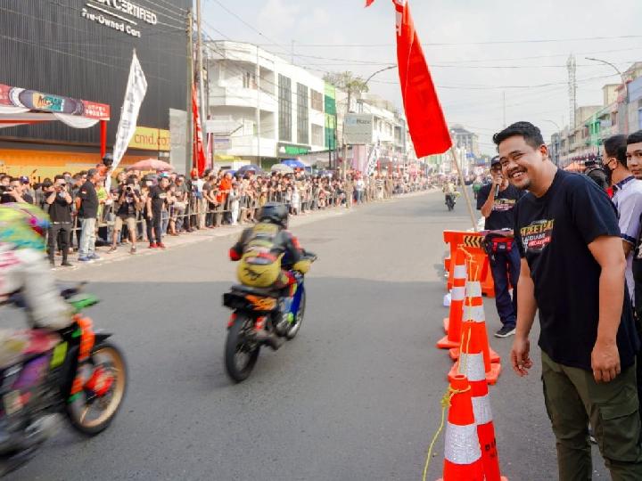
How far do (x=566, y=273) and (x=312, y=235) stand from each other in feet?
50.7

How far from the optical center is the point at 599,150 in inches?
2174

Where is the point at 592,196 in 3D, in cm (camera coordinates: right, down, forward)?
(107, -17, 248)

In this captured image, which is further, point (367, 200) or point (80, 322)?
point (367, 200)

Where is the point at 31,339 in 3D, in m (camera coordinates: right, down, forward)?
(-1.56, 0.54, 3.40)

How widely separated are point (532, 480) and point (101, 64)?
29760mm

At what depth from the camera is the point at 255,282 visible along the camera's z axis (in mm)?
5430

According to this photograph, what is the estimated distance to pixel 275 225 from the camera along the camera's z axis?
18.9ft

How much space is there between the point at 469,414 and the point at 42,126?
26.1 meters

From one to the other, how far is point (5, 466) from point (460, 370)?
2458mm

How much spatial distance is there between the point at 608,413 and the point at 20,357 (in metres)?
2.85

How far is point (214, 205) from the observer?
65.2 feet

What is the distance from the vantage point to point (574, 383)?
8.64 ft

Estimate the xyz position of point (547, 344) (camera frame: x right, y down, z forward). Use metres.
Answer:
(0.98, 0.45, 2.74)

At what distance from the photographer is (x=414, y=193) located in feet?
210

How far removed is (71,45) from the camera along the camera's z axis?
27.3 meters

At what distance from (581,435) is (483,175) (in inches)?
1260

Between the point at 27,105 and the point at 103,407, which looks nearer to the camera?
the point at 103,407

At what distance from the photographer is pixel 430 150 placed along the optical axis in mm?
5750

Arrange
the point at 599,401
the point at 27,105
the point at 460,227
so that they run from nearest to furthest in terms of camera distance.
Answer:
the point at 599,401 < the point at 27,105 < the point at 460,227

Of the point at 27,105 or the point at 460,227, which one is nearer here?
the point at 27,105

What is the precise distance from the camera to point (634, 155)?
3676 mm

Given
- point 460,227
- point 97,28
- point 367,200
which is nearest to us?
point 460,227
